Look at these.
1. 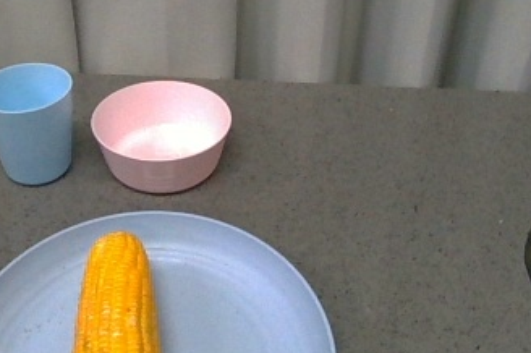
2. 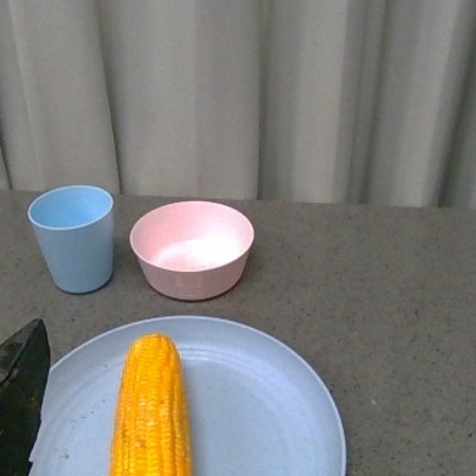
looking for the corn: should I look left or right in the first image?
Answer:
left
